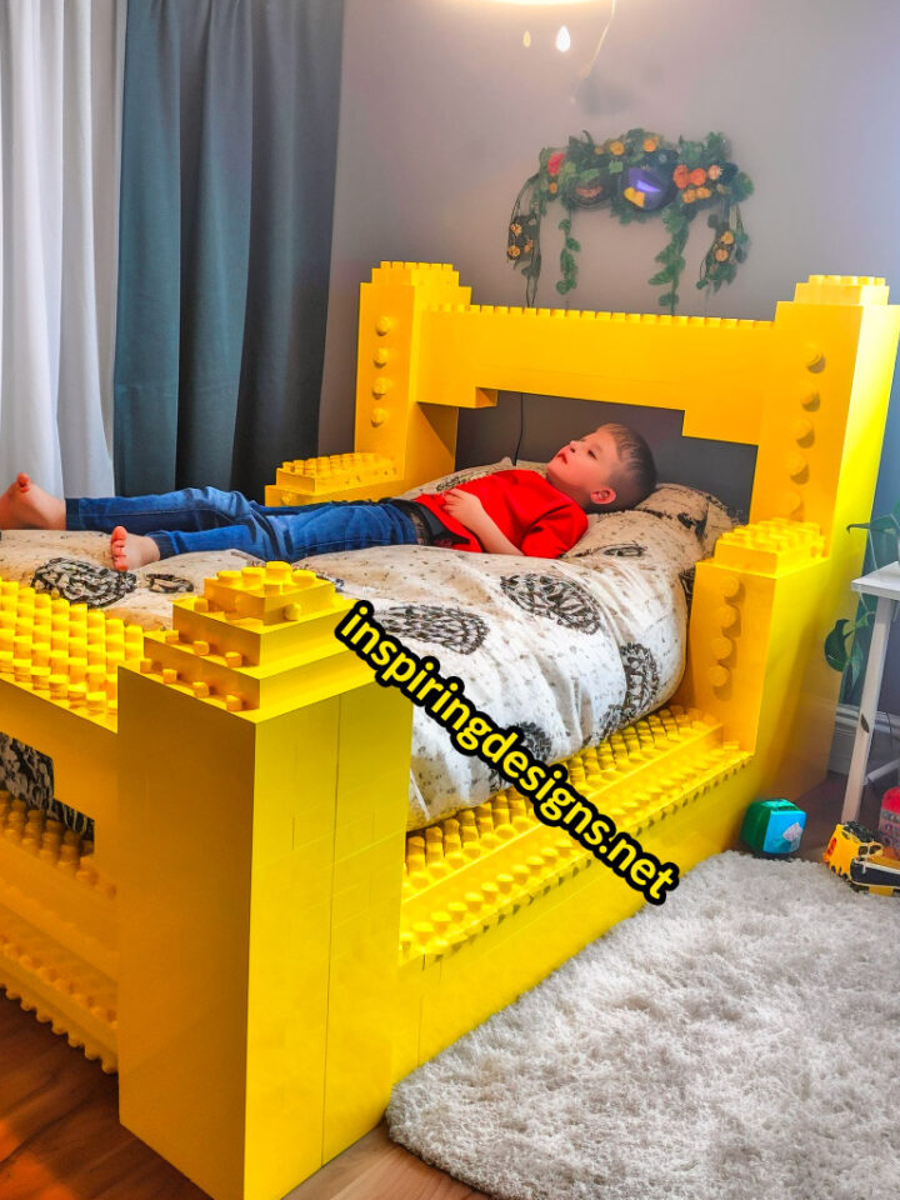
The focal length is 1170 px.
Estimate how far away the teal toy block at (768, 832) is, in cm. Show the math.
Endpoints: (740, 829), (804, 829)
Actual size ≈ 11.2 cm
Apparent size = 804 - 740 = 64 px
Depth = focal length · actual size / apparent size = 1170 · 11.2 / 64 = 204.8 cm
